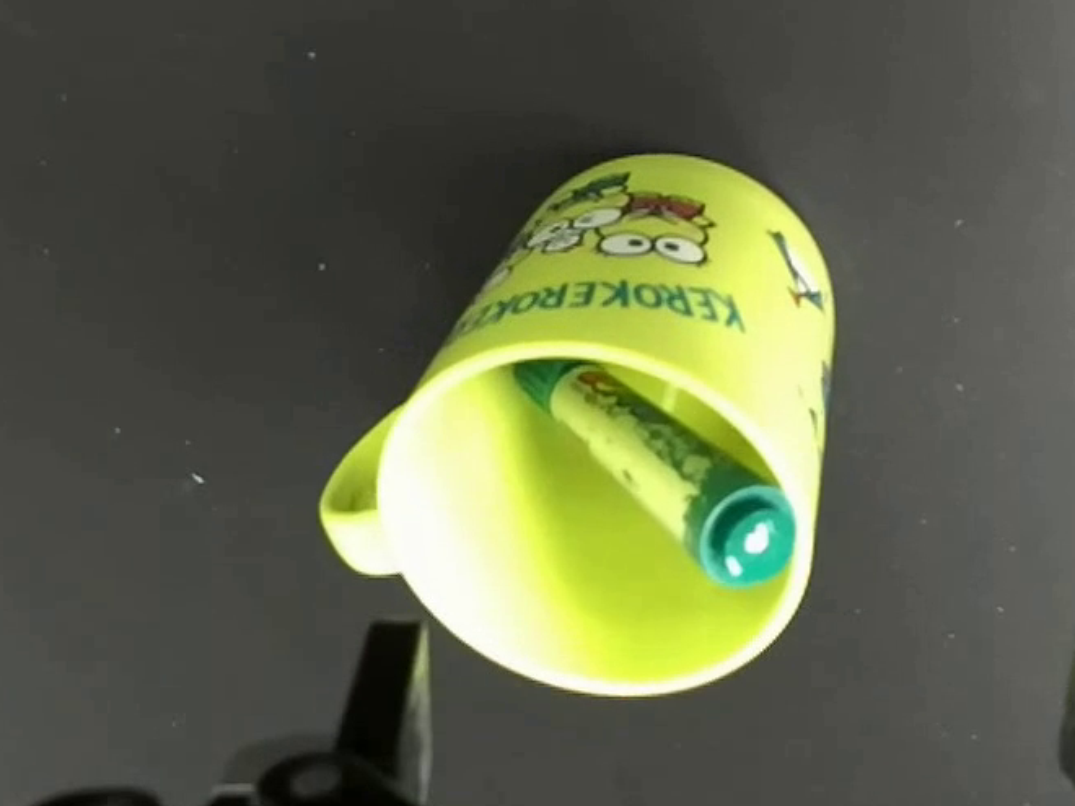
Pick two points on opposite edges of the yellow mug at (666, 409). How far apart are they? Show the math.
Actual span ≈ 12.3 cm
Endpoints: (480, 651), (806, 230)
Span in pixels = √((806 − 480)² + (651 − 230)²) = 532 px
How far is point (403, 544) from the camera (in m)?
0.25
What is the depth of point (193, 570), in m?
0.42
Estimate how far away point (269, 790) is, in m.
0.11
